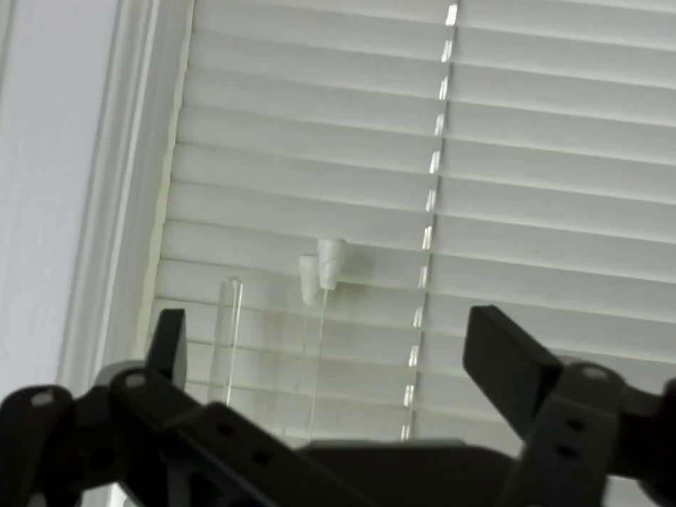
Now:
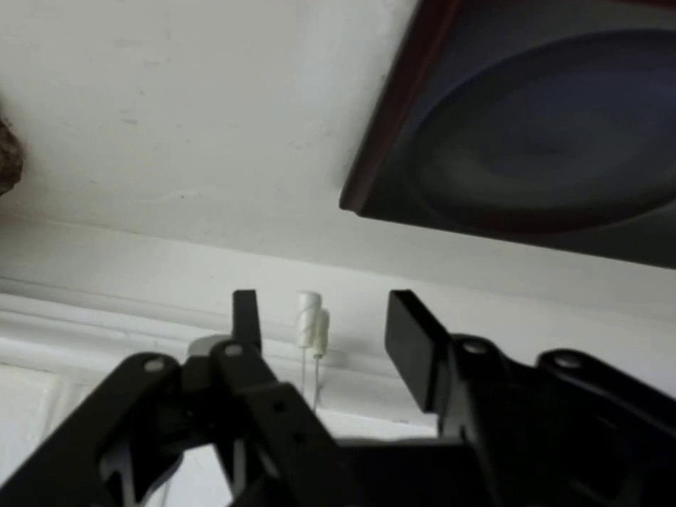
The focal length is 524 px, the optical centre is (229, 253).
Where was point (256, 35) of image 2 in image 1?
out of view
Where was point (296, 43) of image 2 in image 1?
out of view
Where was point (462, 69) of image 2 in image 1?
out of view
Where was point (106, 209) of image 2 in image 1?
out of view
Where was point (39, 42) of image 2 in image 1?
out of view
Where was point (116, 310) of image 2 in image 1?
out of view
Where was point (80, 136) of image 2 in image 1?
out of view
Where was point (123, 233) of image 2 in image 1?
out of view
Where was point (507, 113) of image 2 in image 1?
out of view
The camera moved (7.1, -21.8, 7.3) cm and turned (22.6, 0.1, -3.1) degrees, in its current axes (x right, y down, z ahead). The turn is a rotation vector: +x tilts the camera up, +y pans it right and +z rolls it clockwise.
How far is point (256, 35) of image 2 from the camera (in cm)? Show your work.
Match in image 1: out of view, so can't triangulate
Depth by eye ≈ 15.1 cm
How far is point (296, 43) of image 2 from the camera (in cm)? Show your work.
Match in image 1: out of view, so can't triangulate
Depth by eye ≈ 15.1 cm
